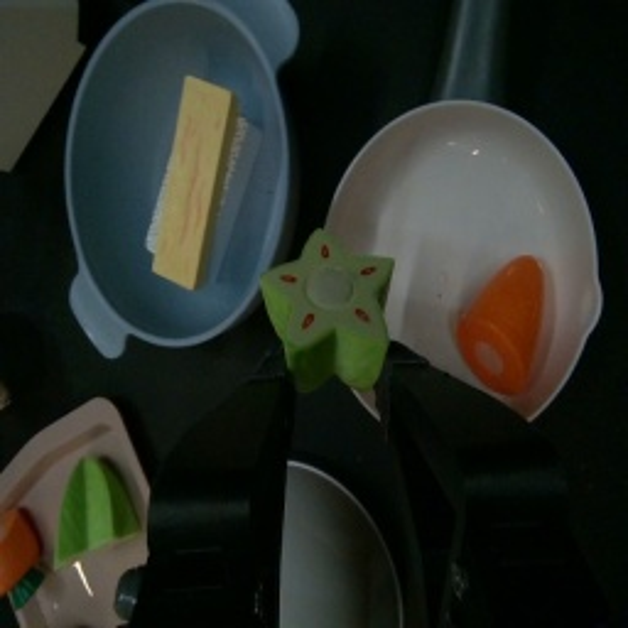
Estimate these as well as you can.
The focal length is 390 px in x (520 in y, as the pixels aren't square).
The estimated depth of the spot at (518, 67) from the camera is 24 cm.
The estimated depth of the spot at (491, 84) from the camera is 23 cm.
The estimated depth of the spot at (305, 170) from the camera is 27 cm.
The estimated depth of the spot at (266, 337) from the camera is 28 cm.
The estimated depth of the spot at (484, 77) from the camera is 23 cm.
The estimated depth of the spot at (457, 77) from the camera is 24 cm.
